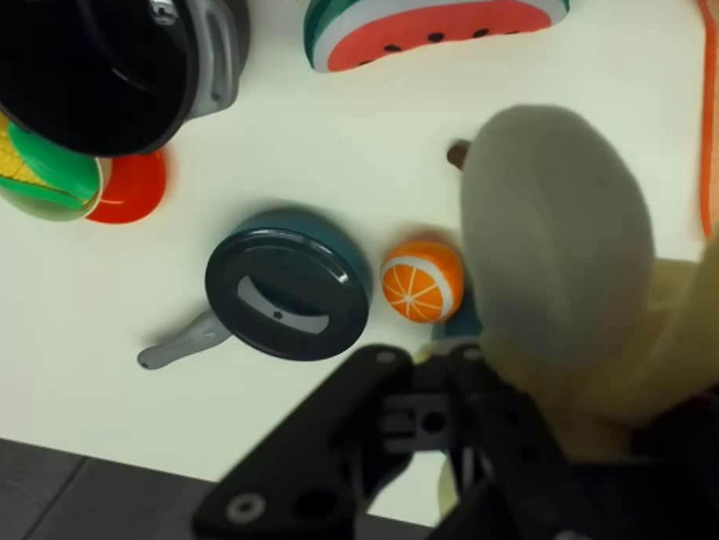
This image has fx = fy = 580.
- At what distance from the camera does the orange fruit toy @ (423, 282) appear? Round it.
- 36cm.
